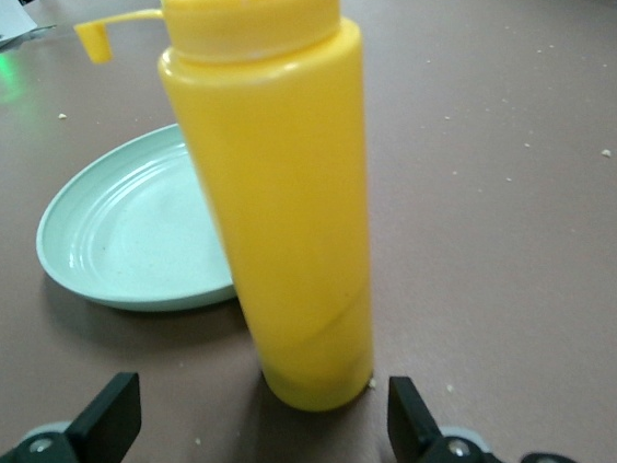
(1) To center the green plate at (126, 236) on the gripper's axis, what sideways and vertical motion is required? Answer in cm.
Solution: 9.5 centimeters to the left; 4.4 centimeters up
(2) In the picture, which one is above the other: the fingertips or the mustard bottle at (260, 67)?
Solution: the mustard bottle at (260, 67)
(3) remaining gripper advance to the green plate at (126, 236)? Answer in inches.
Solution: 4.3 inches
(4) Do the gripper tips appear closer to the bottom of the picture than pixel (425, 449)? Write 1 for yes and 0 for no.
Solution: 0
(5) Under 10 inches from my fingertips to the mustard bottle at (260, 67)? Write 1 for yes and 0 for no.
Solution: 1
